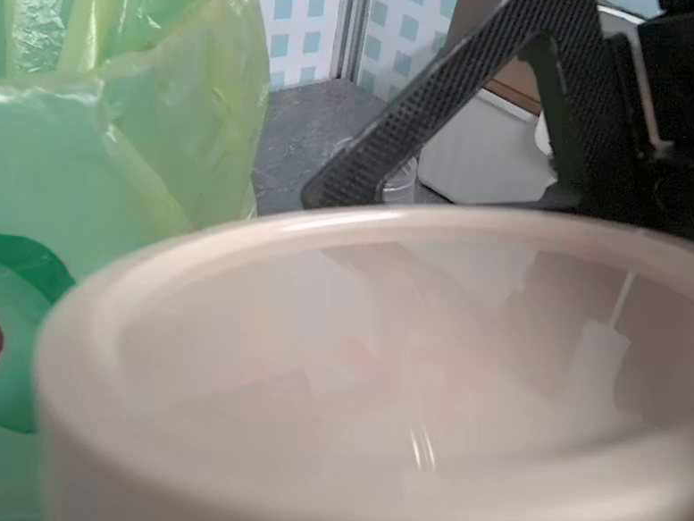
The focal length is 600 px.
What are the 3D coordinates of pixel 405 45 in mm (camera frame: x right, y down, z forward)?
(89, -295, 855)

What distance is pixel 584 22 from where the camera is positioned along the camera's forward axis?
4.69 inches

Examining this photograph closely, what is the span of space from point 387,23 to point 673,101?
798 millimetres

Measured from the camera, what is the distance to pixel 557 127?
0.415ft

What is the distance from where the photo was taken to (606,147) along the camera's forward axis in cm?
12.6

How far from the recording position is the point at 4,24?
0.902ft

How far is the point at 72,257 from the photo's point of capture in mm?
142

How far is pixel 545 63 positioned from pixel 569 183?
0.026 metres

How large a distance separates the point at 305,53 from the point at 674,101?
0.792 metres

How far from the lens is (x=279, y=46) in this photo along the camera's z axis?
2.695ft

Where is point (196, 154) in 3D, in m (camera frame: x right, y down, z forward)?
(-0.038, -0.027, 0.162)

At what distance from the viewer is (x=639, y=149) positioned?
130 millimetres

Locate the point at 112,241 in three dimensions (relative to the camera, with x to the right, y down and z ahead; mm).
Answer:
(-53, -5, 146)

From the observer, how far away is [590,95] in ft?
0.402

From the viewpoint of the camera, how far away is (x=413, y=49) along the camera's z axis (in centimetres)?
84.7
